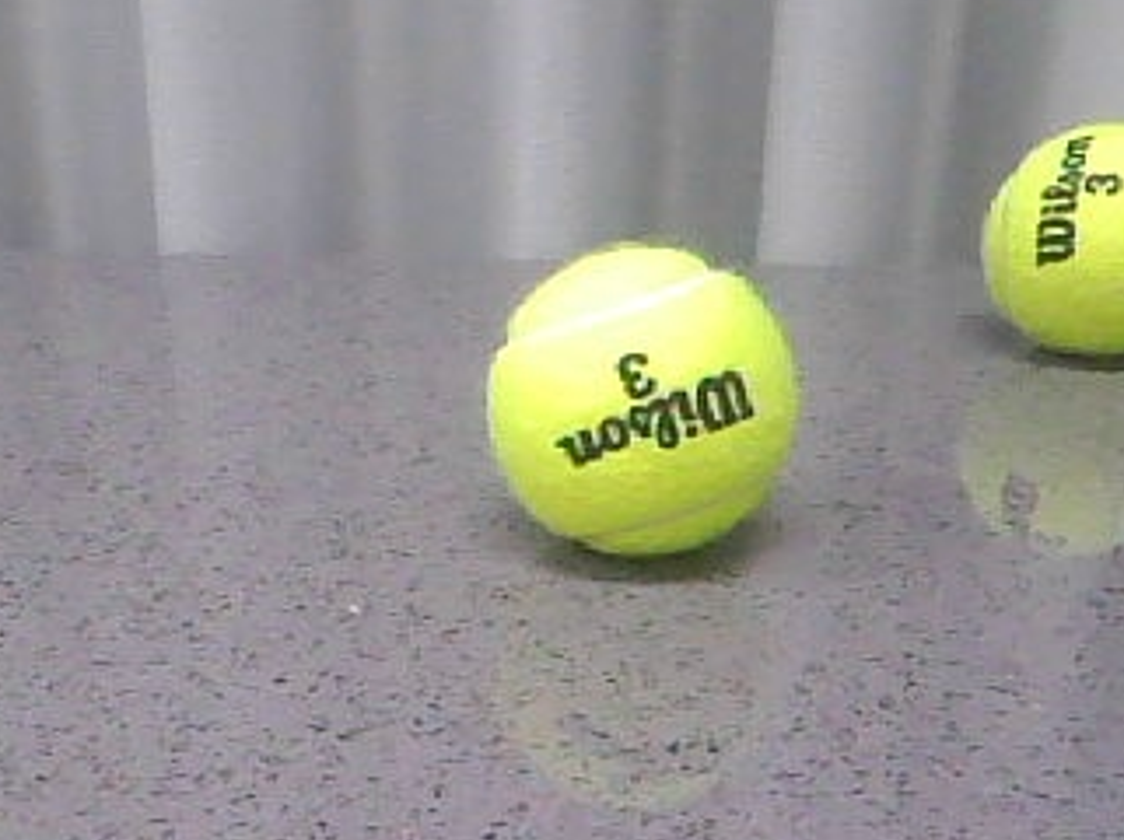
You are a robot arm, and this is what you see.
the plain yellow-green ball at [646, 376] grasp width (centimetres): 6.6
